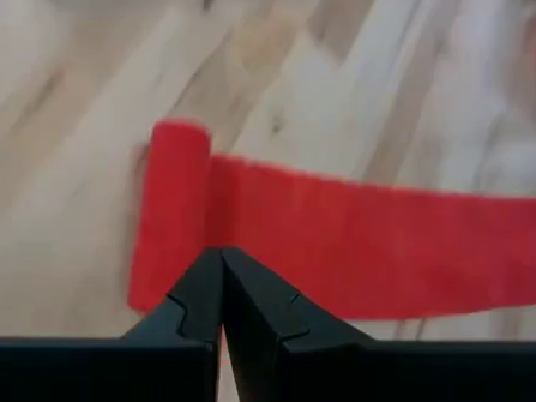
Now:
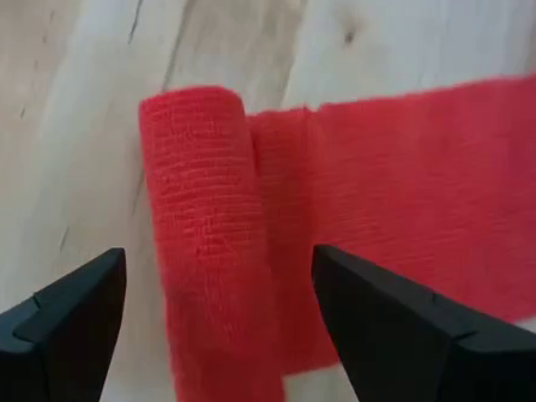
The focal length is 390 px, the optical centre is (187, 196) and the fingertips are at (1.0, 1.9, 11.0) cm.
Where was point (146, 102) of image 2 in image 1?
[159, 123]
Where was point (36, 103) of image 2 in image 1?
[89, 98]
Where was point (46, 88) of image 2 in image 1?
[97, 91]
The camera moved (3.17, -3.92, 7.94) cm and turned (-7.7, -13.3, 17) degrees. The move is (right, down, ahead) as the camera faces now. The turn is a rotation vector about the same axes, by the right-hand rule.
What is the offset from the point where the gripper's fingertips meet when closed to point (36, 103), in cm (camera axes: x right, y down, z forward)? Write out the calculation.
In image 1: (89, 98)
Lens distortion: small
With the camera's turn undone = (89, 98) rotated by (7.7, 13.3, -17) degrees = (147, 66)
Shift in x = 147 − 36 = 111 px
Pixels from centre = 147 − 187 = -40 px
Depth = (focal length × move right − pixels from centre × move ahead) ÷ shift = (390 × 3.17 − (-40) × 7.94) ÷ 111 = (1236.3 − (-317.6)) ÷ 111 = 1553.9 ÷ 111 = 14.0 cm
Right of the camera = (x − centre x) × depth ÷ focal length = (36 − 187) × 14.0 ÷ 390 = -5.4 cm
Down from the camera = (y − centre y) × depth ÷ focal length = (103 − 196) × 14.0 ÷ 390 = -3.3 cm
From the fingertips = (right, down, depth) − fingertips = (-5.4, -3.3, 14.0) − (1.0, 1.9, 11.0) = (-6.4, -5.2, 3.0) cm
Between the fingers? no
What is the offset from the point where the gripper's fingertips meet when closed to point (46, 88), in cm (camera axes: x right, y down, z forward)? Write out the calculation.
In image 1: (97, 91)
Lens distortion: small
With the camera's turn undone = (97, 91) rotated by (7.7, 13.3, -17) degrees = (152, 56)
Shift in x = 152 − 46 = 106 px
Pixels from centre = 152 − 187 = -35 px
Depth = (focal length × move right − pixels from centre × move ahead) ÷ shift = (390 × 3.17 − (-35) × 7.94) ÷ 106 = (1236.3 − (-277.9)) ÷ 106 = 1514.2 ÷ 106 = 14.3 cm
Right of the camera = (x − centre x) × depth ÷ focal length = (46 − 187) × 14.3 ÷ 390 = -5.2 cm
Down from the camera = (y − centre y) × depth ÷ focal length = (88 − 196) × 14.3 ÷ 390 = -4.0 cm
From the fingertips = (right, down, depth) − fingertips = (-5.2, -4.0, 14.3) − (1.0, 1.9, 11.0) = (-6.2, -5.9, 3.3) cm
Between the fingers? no
